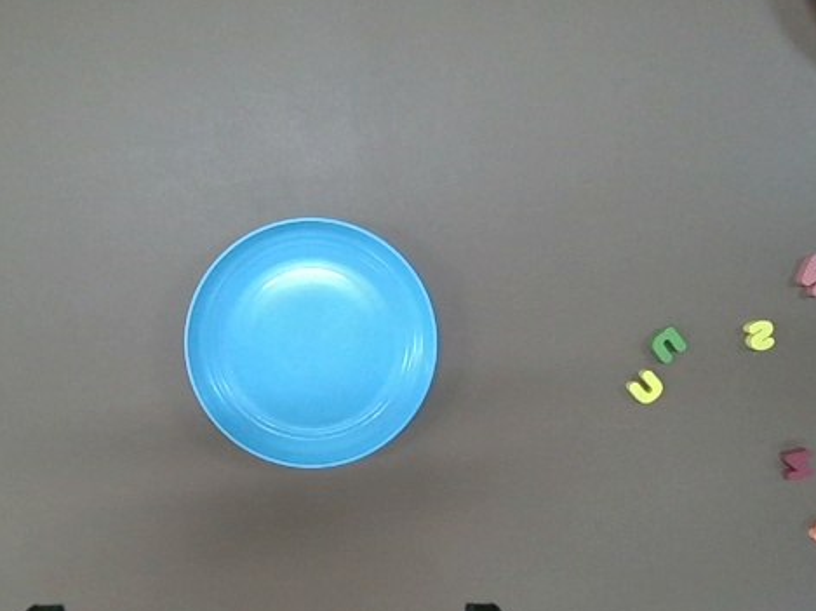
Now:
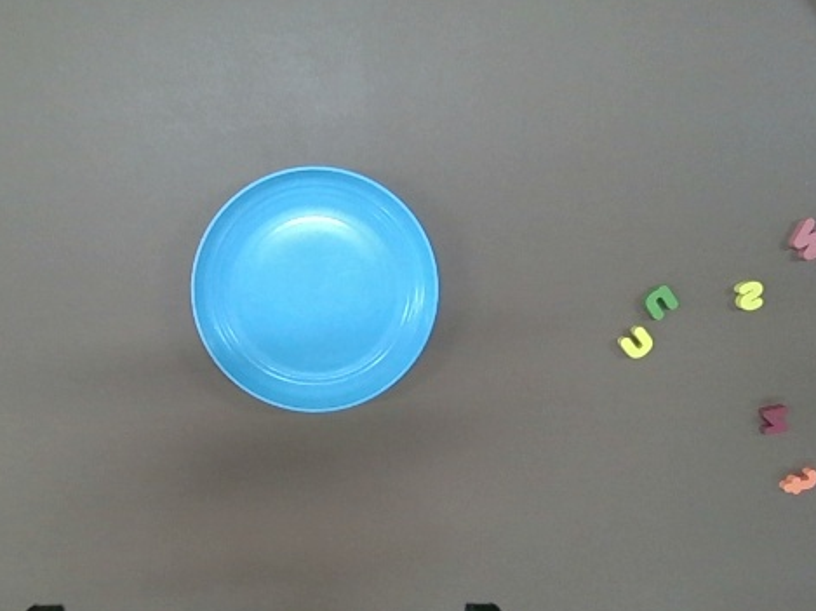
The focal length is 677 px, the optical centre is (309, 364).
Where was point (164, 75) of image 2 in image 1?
[155, 134]
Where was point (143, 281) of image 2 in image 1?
[137, 338]
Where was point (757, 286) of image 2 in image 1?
[767, 325]
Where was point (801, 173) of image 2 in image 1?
[802, 209]
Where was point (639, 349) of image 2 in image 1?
[649, 393]
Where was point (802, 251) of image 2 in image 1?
[811, 288]
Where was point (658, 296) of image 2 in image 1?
[665, 339]
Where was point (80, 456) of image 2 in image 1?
[74, 520]
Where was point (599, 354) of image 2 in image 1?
[607, 399]
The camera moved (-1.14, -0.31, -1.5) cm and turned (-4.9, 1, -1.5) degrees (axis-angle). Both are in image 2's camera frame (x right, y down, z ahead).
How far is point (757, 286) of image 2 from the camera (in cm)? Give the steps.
Match in image 1: (767, 325)
Lens distortion: small
With the camera's turn undone = (767, 325) rotated by (4.9, -1, 1.5) degrees = (755, 279)
Shift in y = 279 - 286 = -7 px, too small to triangulate
Depth ≈ 56.7 cm
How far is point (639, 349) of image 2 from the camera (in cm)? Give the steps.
Match in image 1: (649, 393)
Lens distortion: small
With the camera's turn undone = (649, 393) rotated by (4.9, -1, 1.5) degrees = (634, 344)
Shift in x = 634 - 639 = -5 px, too small to triangulate
Depth ≈ 57.9 cm
